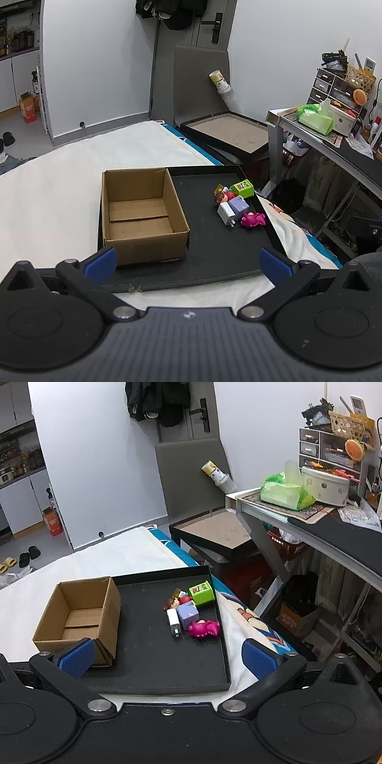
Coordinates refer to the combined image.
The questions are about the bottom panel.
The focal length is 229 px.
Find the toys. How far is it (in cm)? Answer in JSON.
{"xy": [189, 609], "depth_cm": 50.0}
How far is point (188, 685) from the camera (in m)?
0.406
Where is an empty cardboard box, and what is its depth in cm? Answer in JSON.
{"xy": [81, 615], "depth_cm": 57.9}
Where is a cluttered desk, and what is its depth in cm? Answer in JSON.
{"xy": [345, 535], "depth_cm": 32.0}
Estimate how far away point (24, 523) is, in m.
2.494
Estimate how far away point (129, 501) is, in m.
1.817
